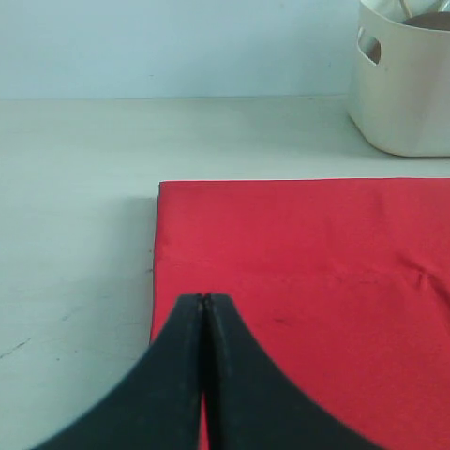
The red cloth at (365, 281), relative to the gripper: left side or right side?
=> Right.
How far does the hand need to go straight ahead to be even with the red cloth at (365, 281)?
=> 214 millimeters.
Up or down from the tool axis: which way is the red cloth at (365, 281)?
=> Down.
